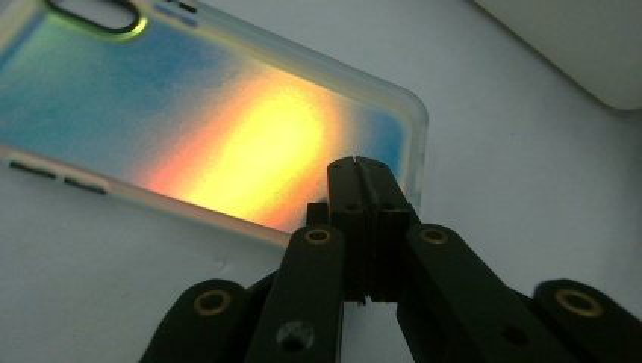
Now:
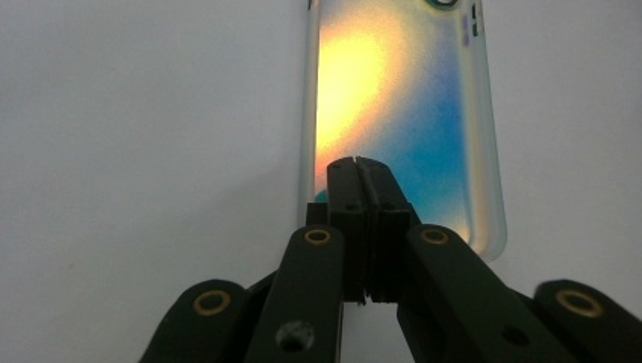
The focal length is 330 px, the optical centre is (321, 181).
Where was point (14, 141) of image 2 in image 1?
out of view
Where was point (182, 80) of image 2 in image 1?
out of view
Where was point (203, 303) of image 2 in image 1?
on the gripper
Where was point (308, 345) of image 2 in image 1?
on the gripper
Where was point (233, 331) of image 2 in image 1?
on the gripper
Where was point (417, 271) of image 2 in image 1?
on the gripper
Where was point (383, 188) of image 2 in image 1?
on the gripper
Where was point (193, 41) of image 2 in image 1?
out of view
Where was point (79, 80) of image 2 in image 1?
out of view
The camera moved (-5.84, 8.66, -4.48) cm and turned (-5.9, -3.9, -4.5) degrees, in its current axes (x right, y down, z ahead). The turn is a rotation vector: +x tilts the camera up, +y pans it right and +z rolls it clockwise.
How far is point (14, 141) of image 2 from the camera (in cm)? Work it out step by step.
Same point in image 1: out of view, so can't triangulate
Estimated depth ≈ 9.6 cm
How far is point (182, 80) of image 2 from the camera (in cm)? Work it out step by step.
Same point in image 1: out of view, so can't triangulate
Estimated depth ≈ 11.3 cm
